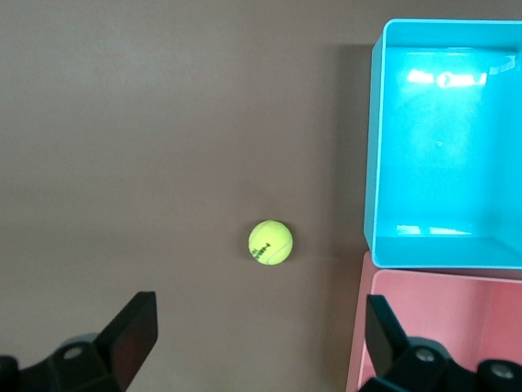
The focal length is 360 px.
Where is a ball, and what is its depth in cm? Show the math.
Pixel: (270, 239)
Edge pixels: (270, 220), (270, 265)
Apparent size = 265 - 220 = 45 px
True size: about 6.5 cm
Distance = focal length * true size / apparent size = 360 * 6.5 / 45 = 52.0 cm
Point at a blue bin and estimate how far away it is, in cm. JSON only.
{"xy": [468, 105], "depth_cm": 52.3}
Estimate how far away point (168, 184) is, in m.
0.518
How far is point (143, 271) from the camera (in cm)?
55.3
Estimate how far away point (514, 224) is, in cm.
50.9
